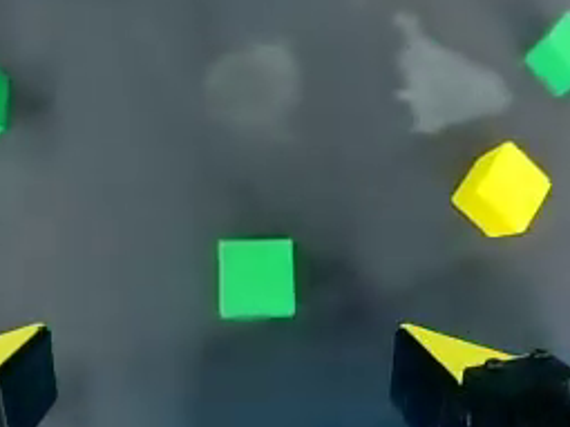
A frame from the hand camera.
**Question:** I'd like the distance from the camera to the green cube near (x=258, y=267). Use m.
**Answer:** 0.178 m

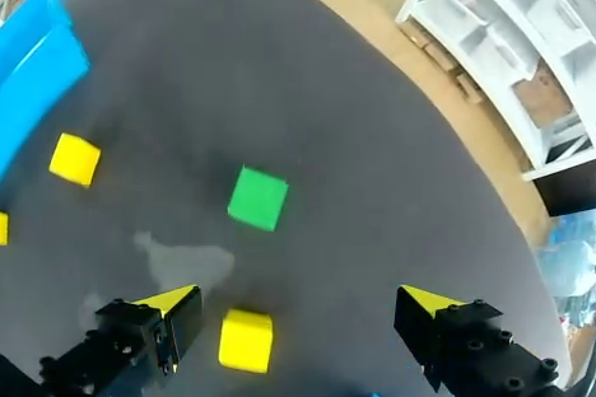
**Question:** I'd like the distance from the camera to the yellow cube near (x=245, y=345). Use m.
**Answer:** 0.139 m

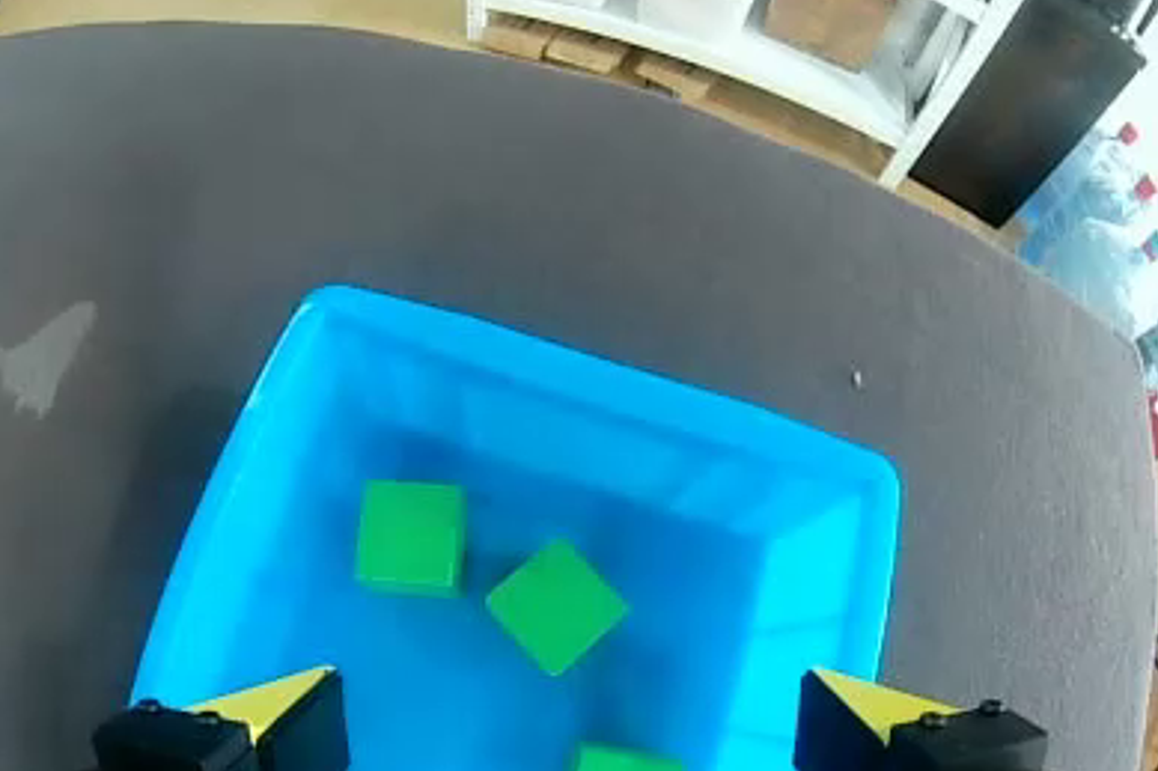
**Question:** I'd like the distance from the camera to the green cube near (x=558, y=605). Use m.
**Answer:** 0.168 m

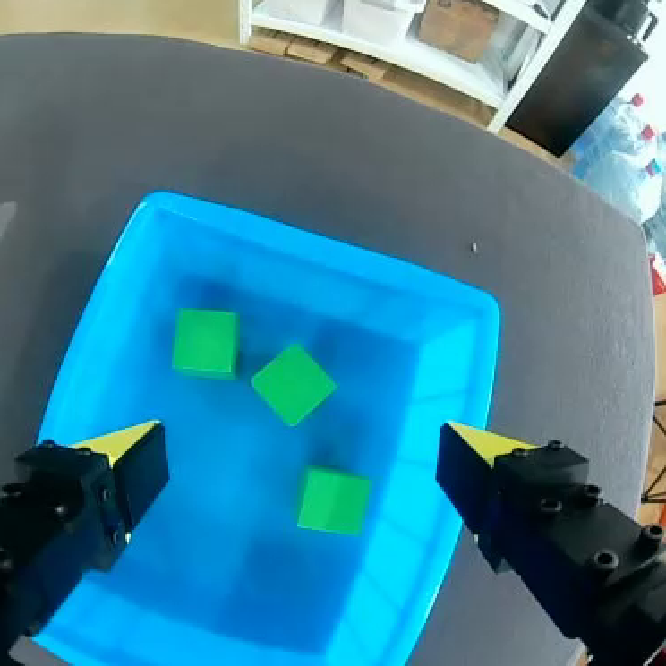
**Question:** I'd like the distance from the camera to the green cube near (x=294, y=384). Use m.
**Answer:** 0.168 m

